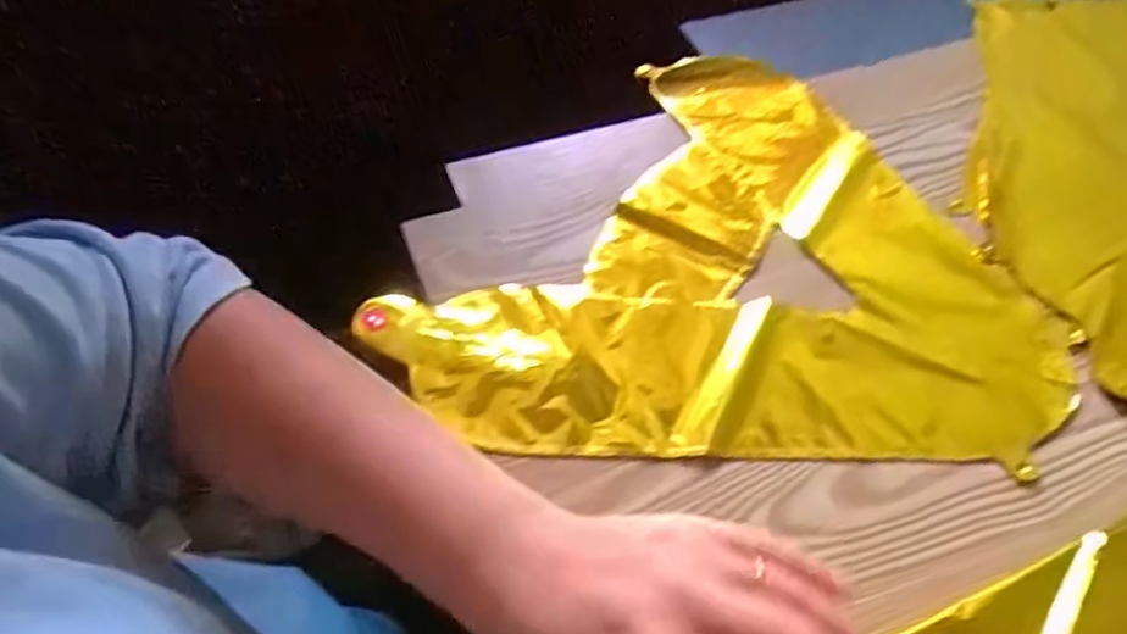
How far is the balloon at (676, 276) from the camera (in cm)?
46.0
